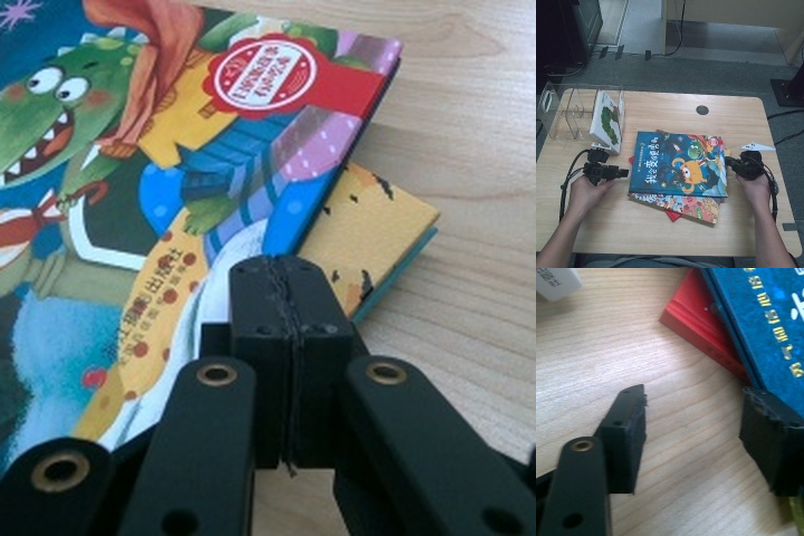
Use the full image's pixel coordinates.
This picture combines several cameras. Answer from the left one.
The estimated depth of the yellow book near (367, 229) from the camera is 12.6 centimetres.
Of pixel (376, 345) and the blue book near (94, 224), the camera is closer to the blue book near (94, 224).
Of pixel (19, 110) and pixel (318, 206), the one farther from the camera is pixel (19, 110).
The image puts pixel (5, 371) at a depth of 9.0 centimetres.
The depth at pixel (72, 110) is 13.9 centimetres.
